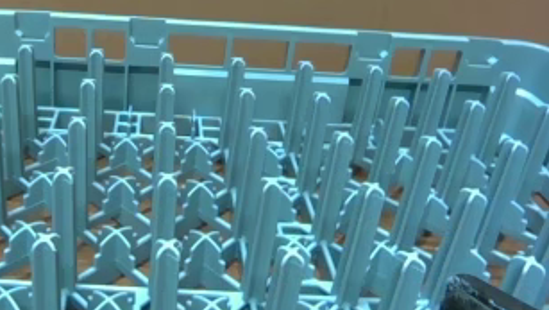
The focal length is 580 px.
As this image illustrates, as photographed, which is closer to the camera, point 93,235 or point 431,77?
point 93,235

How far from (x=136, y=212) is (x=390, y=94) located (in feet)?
0.746

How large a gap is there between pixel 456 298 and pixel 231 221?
30.9 cm

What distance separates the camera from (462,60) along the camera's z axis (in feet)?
1.544

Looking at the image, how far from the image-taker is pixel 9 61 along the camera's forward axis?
1.379 ft

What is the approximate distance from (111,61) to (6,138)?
10.8 cm

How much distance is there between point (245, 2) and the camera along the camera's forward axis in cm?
57.2

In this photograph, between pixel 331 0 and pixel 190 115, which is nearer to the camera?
pixel 190 115

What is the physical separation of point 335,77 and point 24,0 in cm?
31.9

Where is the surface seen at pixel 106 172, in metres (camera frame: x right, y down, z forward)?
(-0.121, 0.014, 0.410)

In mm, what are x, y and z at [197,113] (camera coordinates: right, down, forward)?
(-65, -34, 484)

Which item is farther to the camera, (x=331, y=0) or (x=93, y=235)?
(x=331, y=0)

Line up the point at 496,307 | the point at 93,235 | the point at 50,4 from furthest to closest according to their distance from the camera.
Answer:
the point at 50,4
the point at 93,235
the point at 496,307

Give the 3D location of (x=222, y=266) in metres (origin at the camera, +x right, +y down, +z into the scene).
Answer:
(-0.030, 0.061, 0.333)

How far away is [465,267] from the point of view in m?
0.307

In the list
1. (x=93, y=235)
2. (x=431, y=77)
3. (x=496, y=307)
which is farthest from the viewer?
(x=431, y=77)

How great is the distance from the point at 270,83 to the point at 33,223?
0.207 meters

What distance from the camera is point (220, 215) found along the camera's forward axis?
40.6 centimetres

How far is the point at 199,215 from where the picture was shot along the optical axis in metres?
0.387

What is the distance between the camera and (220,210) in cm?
40.4

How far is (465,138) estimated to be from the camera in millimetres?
396

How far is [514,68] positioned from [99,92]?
316 mm

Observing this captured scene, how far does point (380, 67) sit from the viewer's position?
1.461 ft
